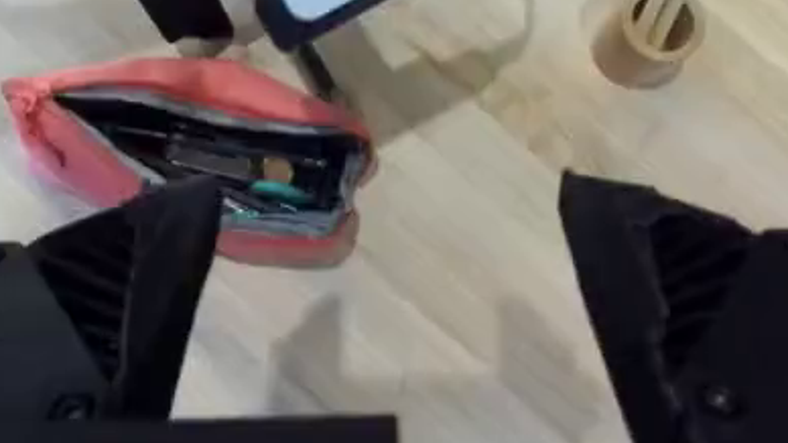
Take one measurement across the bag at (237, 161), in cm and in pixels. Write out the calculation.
Actual size ≈ 20.2 cm
Opposite edges: (29, 77), (351, 208)
Size in the image = √((351 − 29)² + (208 − 77)²) = 348 px
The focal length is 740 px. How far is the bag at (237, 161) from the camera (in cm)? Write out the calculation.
Distance from the camera = focal length × actual size ÷ size in the image = 740 × 20.2 ÷ 348 = 43.0 cm
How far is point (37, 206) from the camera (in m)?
0.49
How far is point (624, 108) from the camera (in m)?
0.55
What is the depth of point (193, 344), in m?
0.48
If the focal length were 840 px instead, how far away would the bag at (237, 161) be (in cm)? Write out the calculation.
Distance from the camera = focal length × actual size ÷ size in the image = 840 × 20.2 ÷ 348 = 48.8 cm
